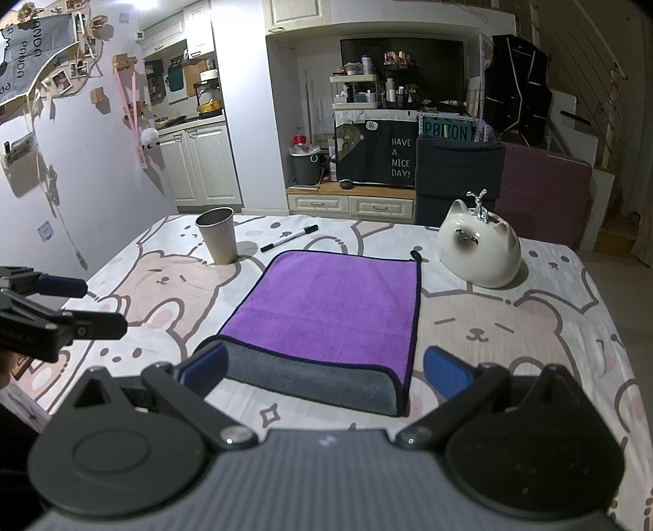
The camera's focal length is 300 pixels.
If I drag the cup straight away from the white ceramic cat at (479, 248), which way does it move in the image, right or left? Left.
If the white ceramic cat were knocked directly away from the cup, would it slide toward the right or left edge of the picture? Right.
